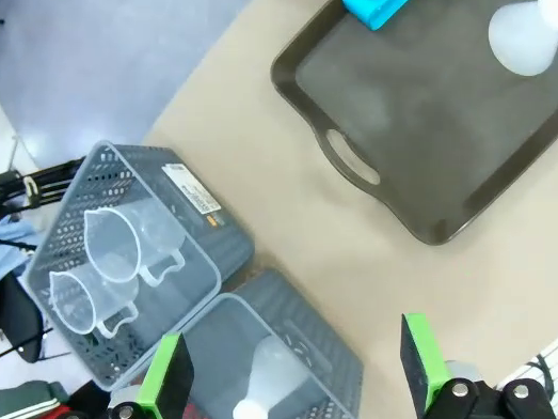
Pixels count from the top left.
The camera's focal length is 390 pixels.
**Question:** Tell me how far into the scene pixel (206, 206) sits, measured from the camera. [centimeters] Roughly is fine. Number only.
**Answer:** 48

**Question:** Let me know whether pixel (442, 375) is farther from the camera than 7 cm. (yes/no)
**Answer:** Yes.

**Question:** Please report the distance between the lens and pixel (172, 403). [centimeters] Roughly is fine. Number only.
**Answer:** 11

**Question:** Measure how far pixel (172, 403) and pixel (256, 405) are from each other. [centimeters] Roughly is fine. Number only.
**Answer:** 33

